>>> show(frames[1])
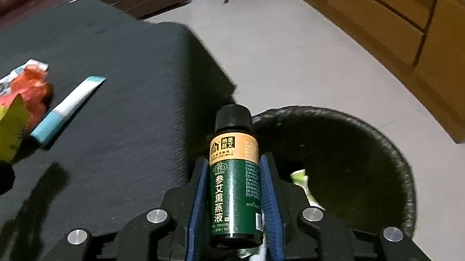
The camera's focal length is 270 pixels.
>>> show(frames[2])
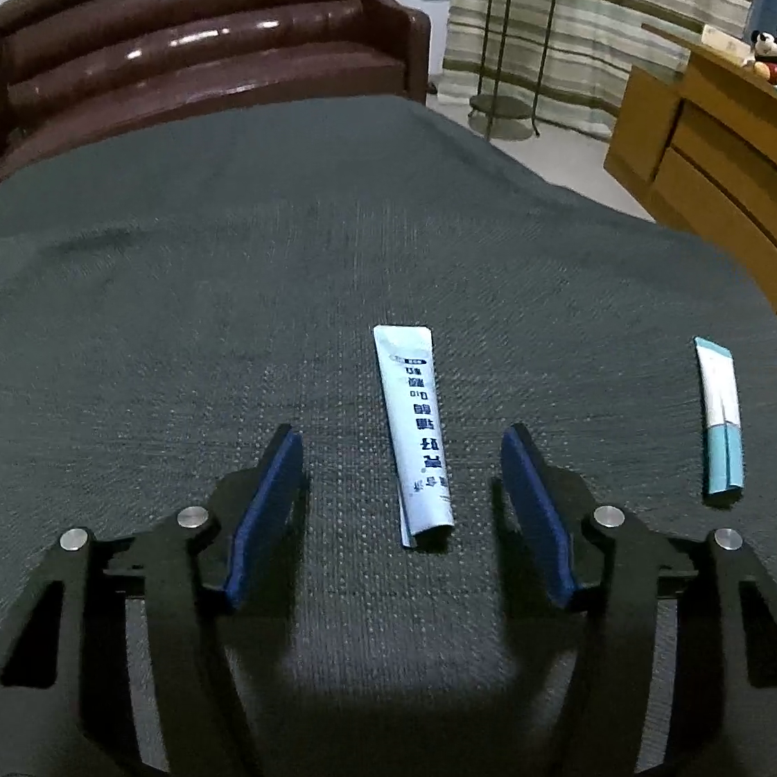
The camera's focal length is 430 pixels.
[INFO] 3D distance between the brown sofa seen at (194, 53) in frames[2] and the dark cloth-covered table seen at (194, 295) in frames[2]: 173cm
